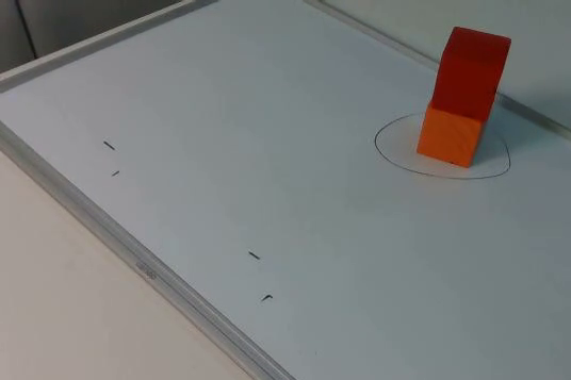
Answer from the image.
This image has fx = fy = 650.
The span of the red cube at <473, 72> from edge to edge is 4.8 centimetres.
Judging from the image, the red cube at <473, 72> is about 6.8 centimetres long.
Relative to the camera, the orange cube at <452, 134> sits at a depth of 56.5 centimetres.
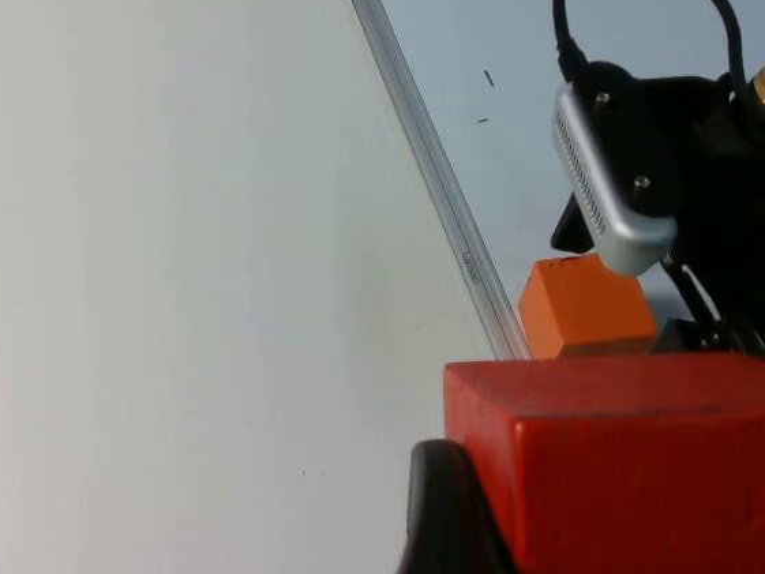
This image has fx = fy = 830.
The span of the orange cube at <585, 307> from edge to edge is 6.9 centimetres.
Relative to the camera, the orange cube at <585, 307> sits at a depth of 42.0 centimetres.
